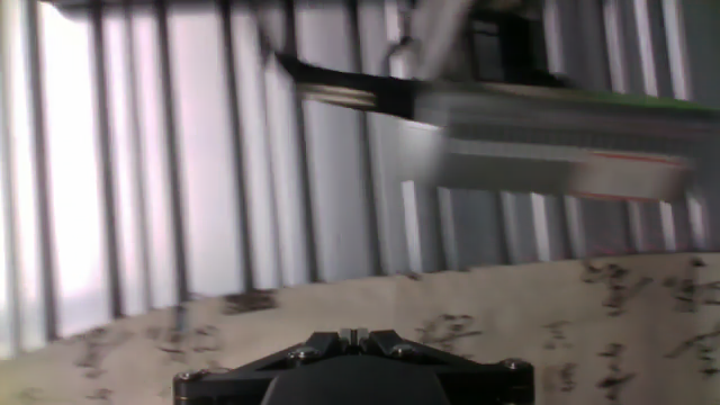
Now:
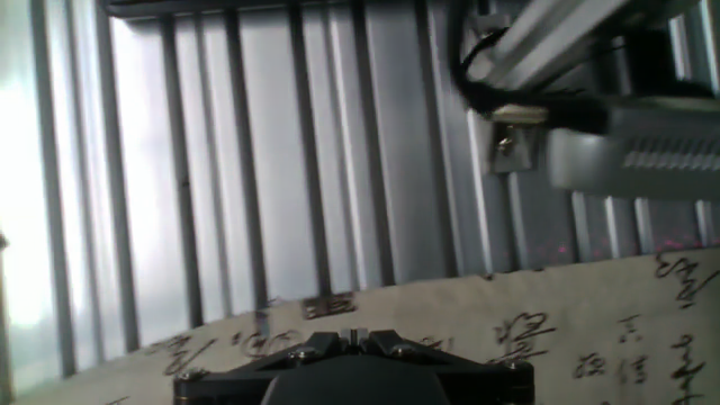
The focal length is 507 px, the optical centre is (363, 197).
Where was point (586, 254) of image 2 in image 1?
[516, 257]
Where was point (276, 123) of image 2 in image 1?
[203, 118]
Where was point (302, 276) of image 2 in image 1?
[225, 272]
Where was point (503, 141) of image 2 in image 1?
hidden
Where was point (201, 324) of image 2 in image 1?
[122, 317]
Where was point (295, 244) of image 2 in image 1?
[219, 242]
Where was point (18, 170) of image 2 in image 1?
out of view
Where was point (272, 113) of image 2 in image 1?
[200, 107]
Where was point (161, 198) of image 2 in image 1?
[85, 191]
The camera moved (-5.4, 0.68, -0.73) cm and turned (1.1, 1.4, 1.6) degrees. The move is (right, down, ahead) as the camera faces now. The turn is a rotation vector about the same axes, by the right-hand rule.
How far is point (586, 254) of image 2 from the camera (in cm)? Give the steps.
Same point in image 1: (516, 257)
Lens distortion: small
With the camera's turn undone = (516, 257) rotated by (-1.1, -1.4, -1.6) degrees = (505, 262)
Disparity in x = 505 - 586 = -81 px
Pixels from centre = 505 - 363 = 142 px
Depth = (focal length · move right - pixels from centre · move ahead) / disparity = (507 · (-5.4) - 142 · (-0.73)) / (-81) = (-2737.8 - (-103.66)) / (-81) = -2634.14 / (-81) = 32.5 cm
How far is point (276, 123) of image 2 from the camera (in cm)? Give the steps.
Same point in image 1: (203, 118)
Lens distortion: small
With the camera's turn undone = (203, 118) rotated by (-1.1, -1.4, -1.6) degrees = (188, 132)
Disparity in x = 188 - 276 = -88 px
Pixels from centre = 188 - 363 = -175 px
Depth = (focal length · move right - pixels from centre · move ahead) / disparity = (507 · (-5.4) - (-175) · (-0.73)) / (-88) = (-2737.8 - 127.75) / (-88) = -2865.55 / (-88) = 32.6 cm
